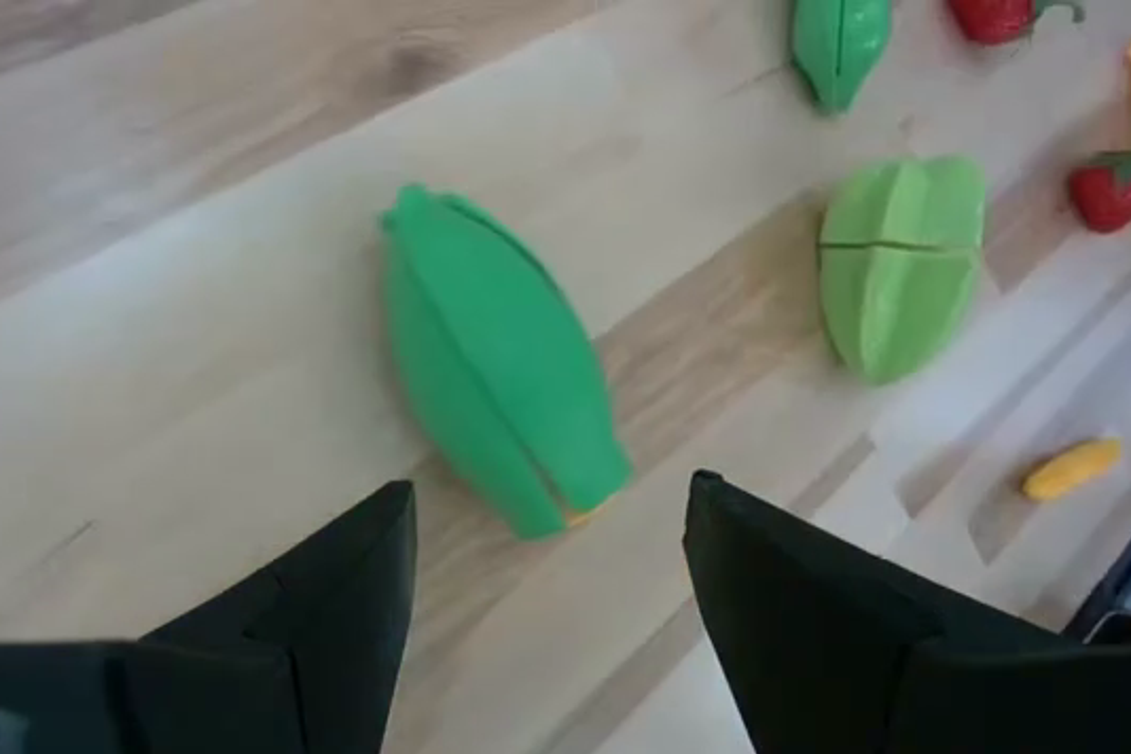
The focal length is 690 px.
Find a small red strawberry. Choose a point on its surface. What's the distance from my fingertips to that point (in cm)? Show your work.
Where the fingertips would meet: at (546, 508), depth ≈ 11.0 cm
Small red strawberry: at (1115, 178), depth ≈ 29.5 cm
Ahead = object depth - fingertip depth = 29.5 - 11.0 = 18.5 cm
Right of the fingertips ≈ 26.4 cm
Down from the fingertips ≈ -11.0 cm
Distance = sqrt(ahead^2 + right^2 + down^2) = sqrt(18.5^2 + 26.4^2 + (-11.0)^2) = 34.1 cm
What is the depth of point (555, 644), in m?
0.208
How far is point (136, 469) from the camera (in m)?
0.166
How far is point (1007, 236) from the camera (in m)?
0.296
